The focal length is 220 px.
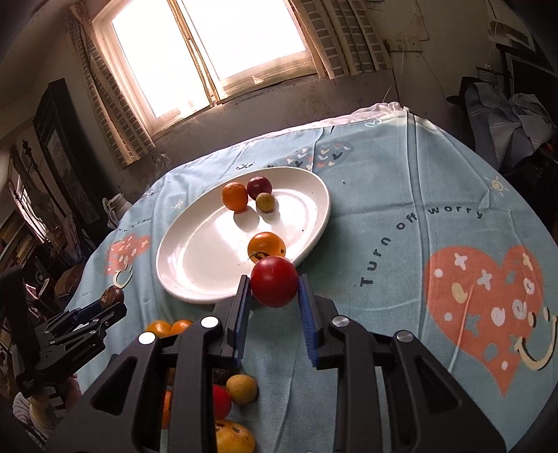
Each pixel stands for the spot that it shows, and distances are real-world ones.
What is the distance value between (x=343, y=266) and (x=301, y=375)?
0.109m

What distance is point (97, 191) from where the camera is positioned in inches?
46.61

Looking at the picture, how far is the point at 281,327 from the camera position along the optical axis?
178 millimetres

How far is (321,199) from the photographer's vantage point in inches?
10.42

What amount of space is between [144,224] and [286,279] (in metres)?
0.470

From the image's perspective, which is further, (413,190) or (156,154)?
(156,154)

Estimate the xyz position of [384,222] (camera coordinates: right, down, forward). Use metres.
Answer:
(0.116, -0.005, 0.210)

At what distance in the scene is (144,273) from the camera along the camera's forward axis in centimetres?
30.2

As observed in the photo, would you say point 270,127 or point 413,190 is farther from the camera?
point 270,127

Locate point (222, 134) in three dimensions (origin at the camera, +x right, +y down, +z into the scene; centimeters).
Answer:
(-29.5, -50.8, 107.1)

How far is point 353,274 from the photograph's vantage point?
189 mm

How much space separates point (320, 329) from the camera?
2.73 inches

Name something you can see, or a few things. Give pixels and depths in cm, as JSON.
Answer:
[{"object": "red round fruit", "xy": [275, 285], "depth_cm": 11.0}, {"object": "white plate", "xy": [195, 278], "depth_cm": 25.7}]

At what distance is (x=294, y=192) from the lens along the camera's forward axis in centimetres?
31.7

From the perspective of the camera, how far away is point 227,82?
0.888 m

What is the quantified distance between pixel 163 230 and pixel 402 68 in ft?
3.885

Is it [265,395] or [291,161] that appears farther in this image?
[291,161]

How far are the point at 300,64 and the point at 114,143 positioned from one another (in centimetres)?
106.5
